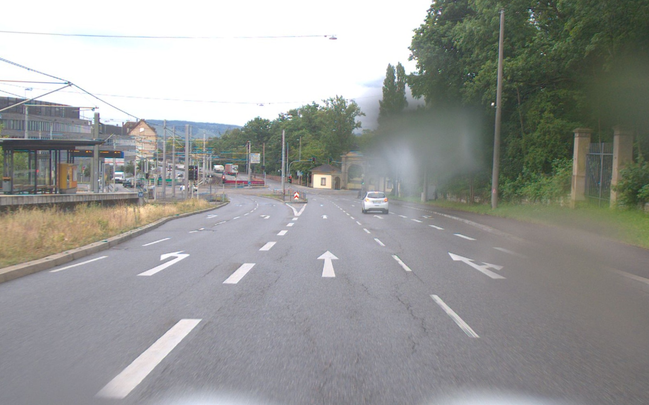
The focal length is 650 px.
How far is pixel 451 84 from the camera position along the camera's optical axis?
182 feet

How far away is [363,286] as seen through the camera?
434 inches

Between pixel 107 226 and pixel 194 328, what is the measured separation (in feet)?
50.1

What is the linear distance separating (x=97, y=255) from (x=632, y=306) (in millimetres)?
12012

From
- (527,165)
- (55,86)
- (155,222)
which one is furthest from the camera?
(527,165)

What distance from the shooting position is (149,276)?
1226 centimetres

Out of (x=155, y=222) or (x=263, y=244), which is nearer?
(x=263, y=244)

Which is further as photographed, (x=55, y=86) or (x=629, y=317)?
(x=55, y=86)

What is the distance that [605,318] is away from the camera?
8.17 m

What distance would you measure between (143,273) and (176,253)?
4056 millimetres

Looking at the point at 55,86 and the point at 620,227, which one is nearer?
the point at 620,227

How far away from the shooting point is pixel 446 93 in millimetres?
63297

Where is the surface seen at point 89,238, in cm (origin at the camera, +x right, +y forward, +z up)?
(-656, 1861, -95)

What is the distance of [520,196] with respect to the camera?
132 ft

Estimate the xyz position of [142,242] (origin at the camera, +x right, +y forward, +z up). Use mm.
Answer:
(-5547, 20327, -1160)

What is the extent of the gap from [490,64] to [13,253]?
125ft

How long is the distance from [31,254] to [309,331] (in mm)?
8862

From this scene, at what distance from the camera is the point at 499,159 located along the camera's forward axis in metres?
48.9

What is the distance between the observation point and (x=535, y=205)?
37.3 metres

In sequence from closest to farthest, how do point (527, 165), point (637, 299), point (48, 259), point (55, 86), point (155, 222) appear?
point (637, 299)
point (48, 259)
point (155, 222)
point (55, 86)
point (527, 165)

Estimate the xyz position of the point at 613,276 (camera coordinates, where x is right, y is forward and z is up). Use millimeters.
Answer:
(5366, 11985, -1307)

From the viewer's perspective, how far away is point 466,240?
21.5m

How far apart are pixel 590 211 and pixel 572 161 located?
25.3 ft
